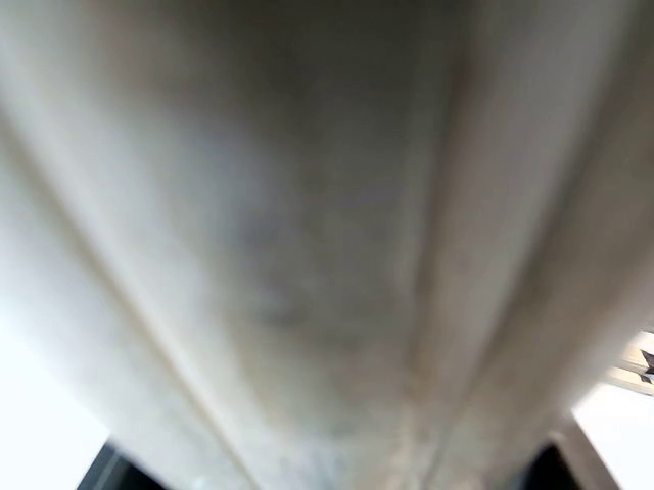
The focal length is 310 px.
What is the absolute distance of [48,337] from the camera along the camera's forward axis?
0.257 feet

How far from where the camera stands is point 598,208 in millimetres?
56

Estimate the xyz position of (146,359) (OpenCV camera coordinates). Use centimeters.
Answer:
(-3.6, 1.8, 5.9)

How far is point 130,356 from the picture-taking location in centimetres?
6.2

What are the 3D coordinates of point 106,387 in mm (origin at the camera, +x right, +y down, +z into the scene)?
(-50, 26, 67)

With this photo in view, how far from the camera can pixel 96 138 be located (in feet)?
0.182

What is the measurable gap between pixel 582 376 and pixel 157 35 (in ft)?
0.329

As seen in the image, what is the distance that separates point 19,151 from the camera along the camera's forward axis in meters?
0.061

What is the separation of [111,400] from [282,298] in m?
0.045

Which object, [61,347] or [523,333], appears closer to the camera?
[523,333]

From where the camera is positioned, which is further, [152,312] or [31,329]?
[31,329]

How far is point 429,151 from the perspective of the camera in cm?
4.9

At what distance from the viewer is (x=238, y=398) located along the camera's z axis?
0.051 meters

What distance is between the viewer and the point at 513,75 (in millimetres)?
48

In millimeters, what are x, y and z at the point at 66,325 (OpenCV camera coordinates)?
(-64, 14, 73)

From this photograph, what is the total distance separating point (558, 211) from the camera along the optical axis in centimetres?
5.5

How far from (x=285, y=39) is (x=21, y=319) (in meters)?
0.097

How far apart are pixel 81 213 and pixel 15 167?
1.7 cm

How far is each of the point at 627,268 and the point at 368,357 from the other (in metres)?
0.054

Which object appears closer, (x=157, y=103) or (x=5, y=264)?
(x=157, y=103)
